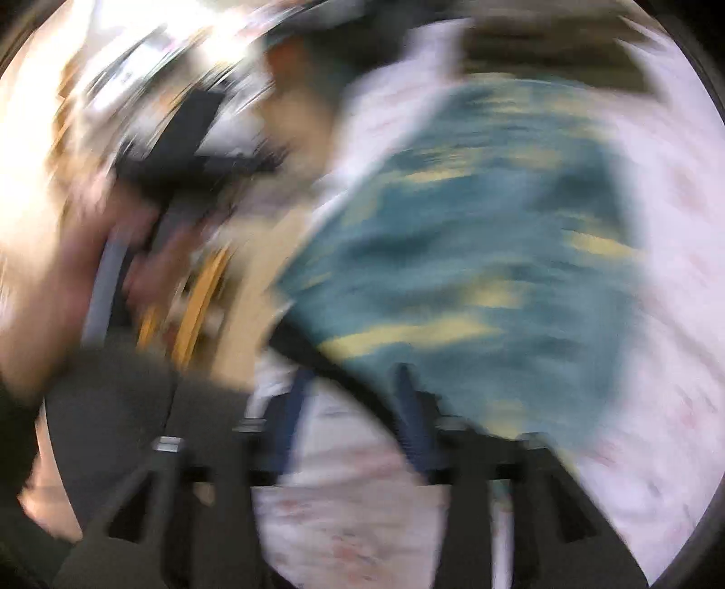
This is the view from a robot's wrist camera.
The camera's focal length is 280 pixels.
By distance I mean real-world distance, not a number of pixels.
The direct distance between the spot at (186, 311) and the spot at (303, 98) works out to 1.420 m.
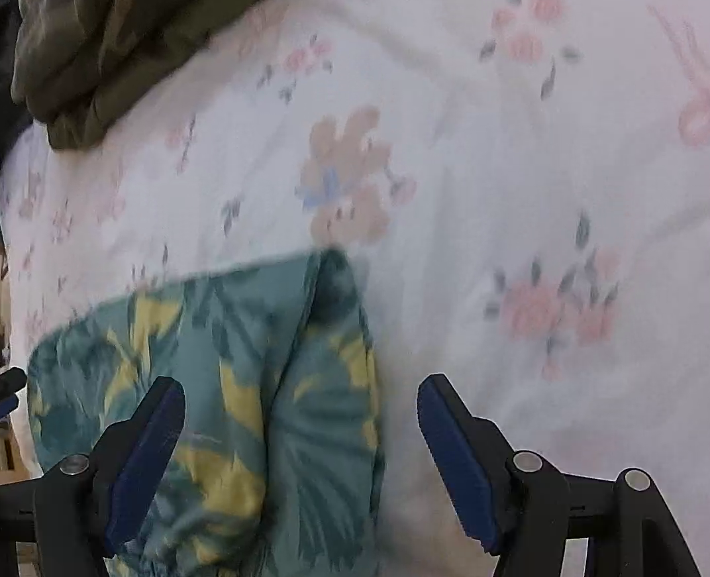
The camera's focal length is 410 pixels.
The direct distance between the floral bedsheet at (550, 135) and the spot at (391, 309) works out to 0.089 m.
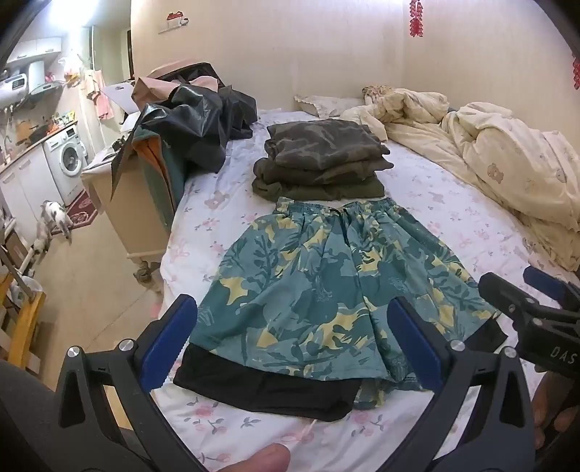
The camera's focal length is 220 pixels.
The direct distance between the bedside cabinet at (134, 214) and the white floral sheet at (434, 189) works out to 1.025 m.
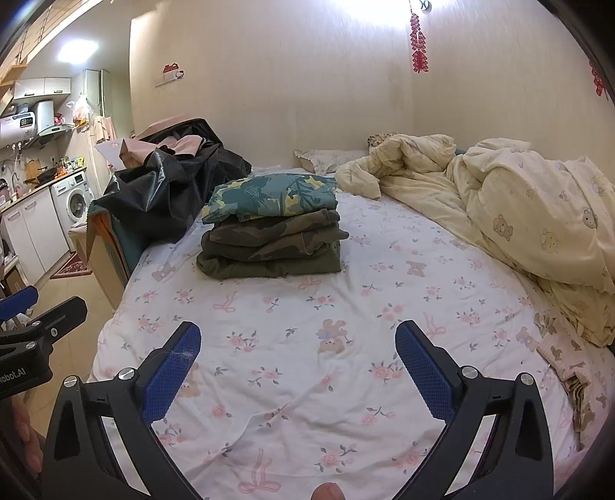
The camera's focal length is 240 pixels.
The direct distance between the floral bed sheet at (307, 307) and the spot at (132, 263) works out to 0.466 m.
